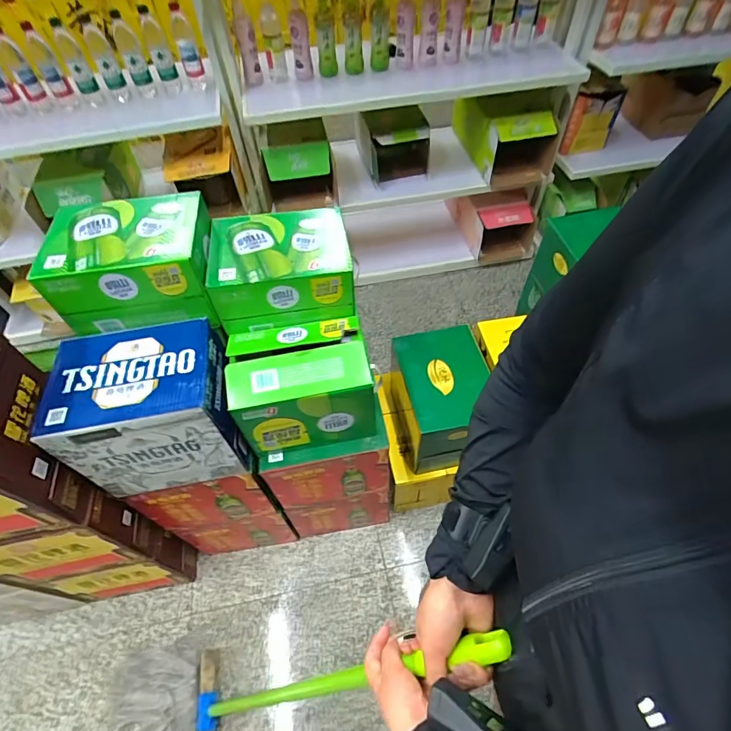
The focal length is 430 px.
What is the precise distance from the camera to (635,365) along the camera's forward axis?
193mm

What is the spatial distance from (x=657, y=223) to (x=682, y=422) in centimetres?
11.4

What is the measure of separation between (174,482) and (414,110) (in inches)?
64.49

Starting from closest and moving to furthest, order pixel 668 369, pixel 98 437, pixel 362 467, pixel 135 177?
pixel 668 369 → pixel 98 437 → pixel 362 467 → pixel 135 177

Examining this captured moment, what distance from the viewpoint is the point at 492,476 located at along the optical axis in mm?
403

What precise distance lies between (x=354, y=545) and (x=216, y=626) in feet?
1.512

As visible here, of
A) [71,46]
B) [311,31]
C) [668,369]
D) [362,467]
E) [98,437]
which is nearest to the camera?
[668,369]

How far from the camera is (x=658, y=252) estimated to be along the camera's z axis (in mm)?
215

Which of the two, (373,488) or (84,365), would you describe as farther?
(373,488)

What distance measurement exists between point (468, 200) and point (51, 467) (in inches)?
77.47

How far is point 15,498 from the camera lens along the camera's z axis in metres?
0.709

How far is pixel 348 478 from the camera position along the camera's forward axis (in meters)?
1.069

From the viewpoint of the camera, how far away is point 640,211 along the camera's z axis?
0.249 m

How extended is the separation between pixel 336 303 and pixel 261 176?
1136 mm

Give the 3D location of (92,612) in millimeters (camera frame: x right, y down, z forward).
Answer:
(-835, 755, 1307)

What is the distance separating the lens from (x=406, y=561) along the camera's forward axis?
1347mm

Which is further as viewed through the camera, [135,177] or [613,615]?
[135,177]

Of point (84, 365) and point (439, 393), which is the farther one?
point (439, 393)

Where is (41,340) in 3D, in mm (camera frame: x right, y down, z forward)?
(-1493, -114, 1973)

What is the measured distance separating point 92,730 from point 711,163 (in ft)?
5.490

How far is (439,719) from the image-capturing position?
371 mm

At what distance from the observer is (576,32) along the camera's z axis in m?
1.623

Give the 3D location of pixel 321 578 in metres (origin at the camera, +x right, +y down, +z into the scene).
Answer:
(-0.137, 0.658, 1.325)
